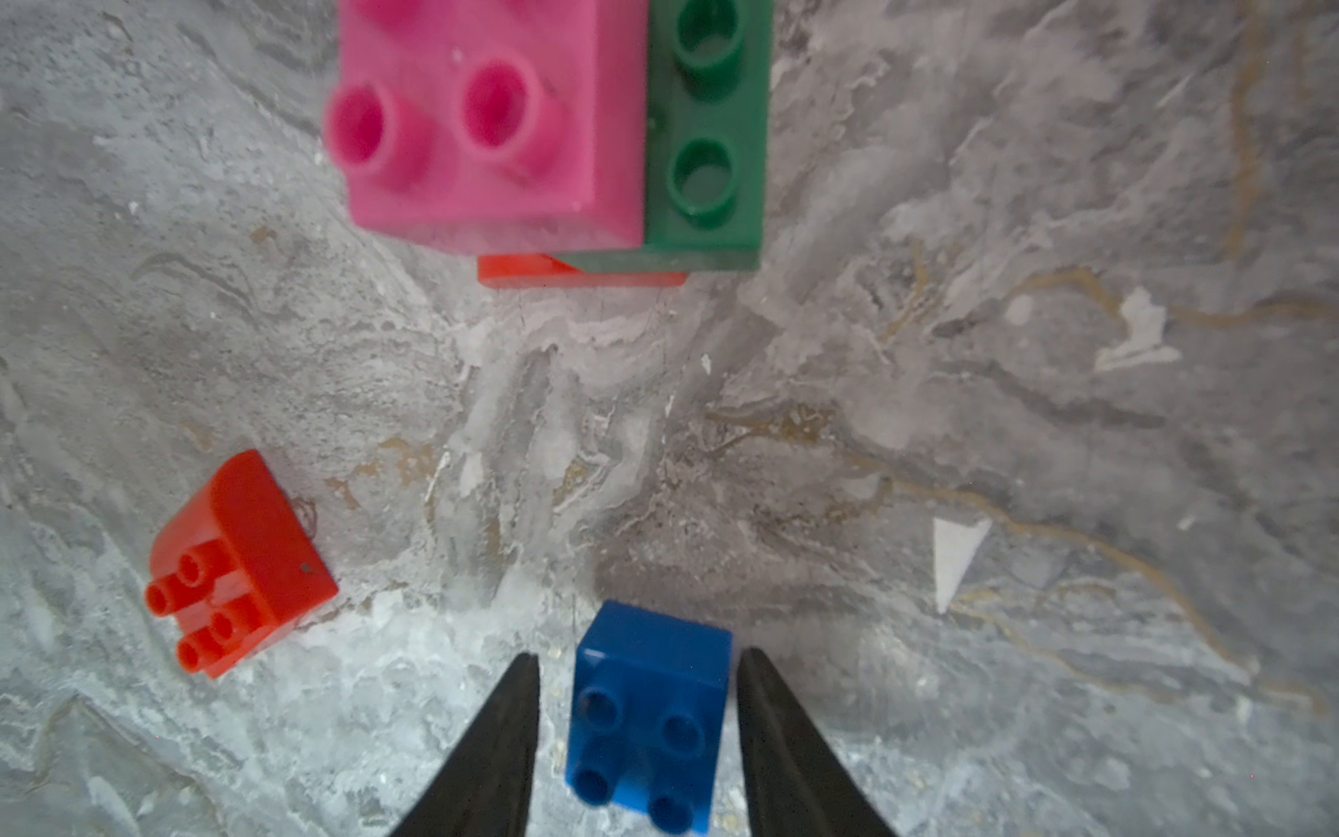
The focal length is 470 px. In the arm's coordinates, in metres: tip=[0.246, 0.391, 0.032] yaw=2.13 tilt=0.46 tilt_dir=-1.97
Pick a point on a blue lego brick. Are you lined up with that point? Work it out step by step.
Blue lego brick: at (646, 718)
Where the gripper would land: (646, 679)
Gap right in the image ≈ 0.001 m
Gap up in the image ≈ -0.002 m
Image right, in the arm's axes = (cos(yaw), sin(yaw)) = (cos(2.13), sin(2.13)) = (-0.531, 0.848)
Image up, in the arm's axes = (-sin(yaw), cos(yaw)) = (-0.848, -0.531)
Move = gap right × image right + gap up × image up = 0.001 × (-0.531, 0.848) + (-0.002) × (-0.848, -0.531) = (0.001, 0.002) m
Target = tip + move = (0.246, 0.391) + (0.001, 0.002) = (0.247, 0.393) m
Distance to move = √(0.001² + 0.002²) = 0.002 m
Lined up (within 0.02 m)? 0.002 < 0.02, so yes
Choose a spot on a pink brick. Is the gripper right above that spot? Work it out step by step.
Pink brick: at (492, 121)
Where the gripper would land: (646, 679)
Gap right in the image ≈ -0.008 m
Gap up in the image ≈ 0.084 m
Image right, in the arm's axes = (cos(yaw), sin(yaw)) = (cos(2.13), sin(2.13)) = (-0.531, 0.848)
Image up, in the arm's axes = (-sin(yaw), cos(yaw)) = (-0.848, -0.531)
Move = gap right × image right + gap up × image up = -0.008 × (-0.531, 0.848) + 0.084 × (-0.848, -0.531) = (-0.067, -0.051) m
Target = tip + move = (0.246, 0.391) + (-0.067, -0.051) = (0.179, 0.340) m
Distance to move = √((-0.067)² + (-0.051)²) = 0.084 m
Lined up (within 0.02 m)? 0.084 ≥ 0.02, so no
